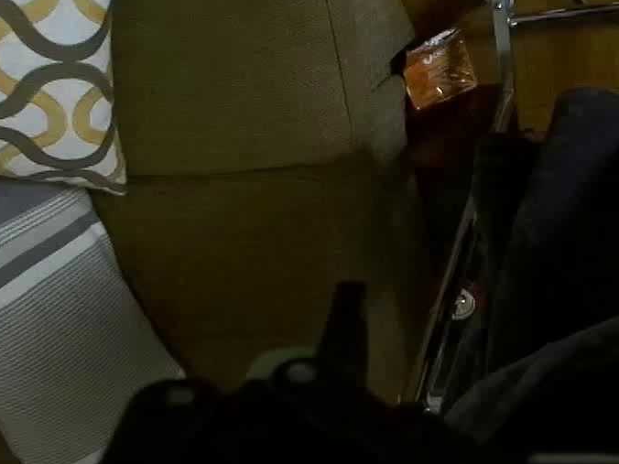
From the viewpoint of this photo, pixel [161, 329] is 124.5 cm away.
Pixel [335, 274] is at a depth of 104.3 cm.
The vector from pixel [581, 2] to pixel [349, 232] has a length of 57.7 cm.
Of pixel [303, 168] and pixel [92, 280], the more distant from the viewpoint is pixel [92, 280].
